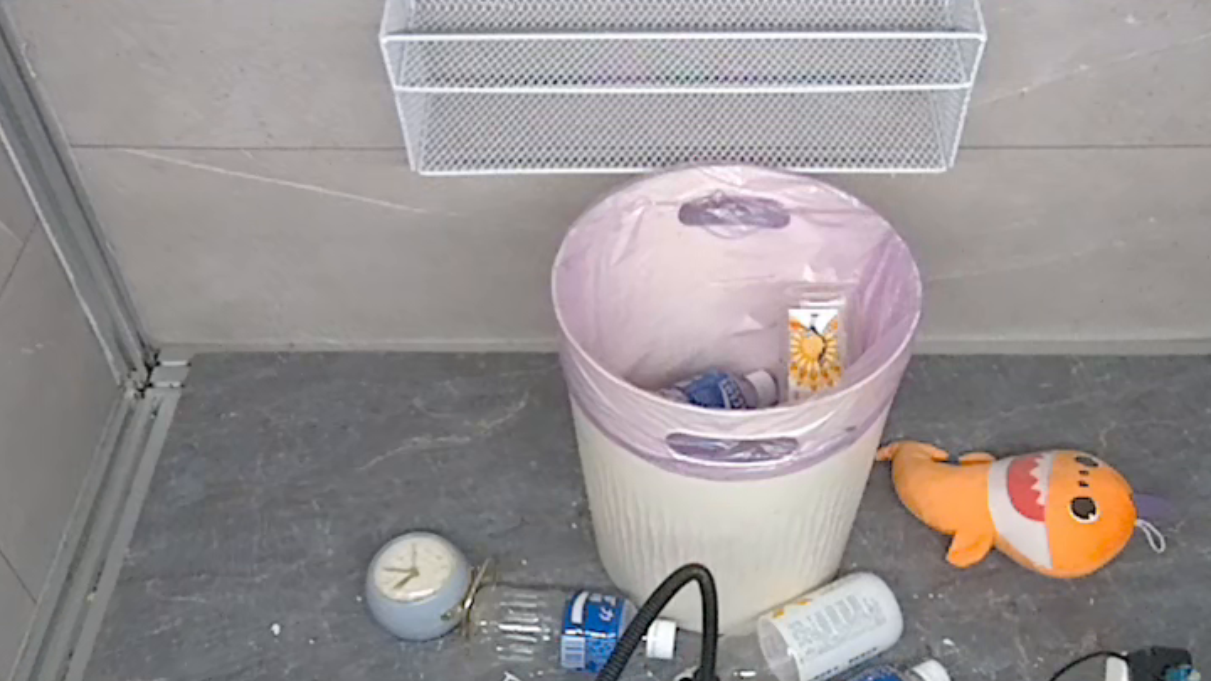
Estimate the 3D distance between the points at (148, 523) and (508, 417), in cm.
33.8
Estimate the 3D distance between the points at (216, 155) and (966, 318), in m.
0.73
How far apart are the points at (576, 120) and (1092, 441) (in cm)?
56.5
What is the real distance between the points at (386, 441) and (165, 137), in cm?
32.9
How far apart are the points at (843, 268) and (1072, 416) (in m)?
0.36
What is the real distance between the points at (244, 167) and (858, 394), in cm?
61.6
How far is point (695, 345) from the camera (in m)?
1.06
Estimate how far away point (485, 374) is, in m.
1.22
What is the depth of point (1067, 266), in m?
1.19
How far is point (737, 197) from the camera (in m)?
0.96
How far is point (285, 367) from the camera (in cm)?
122.2
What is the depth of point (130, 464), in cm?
117.7
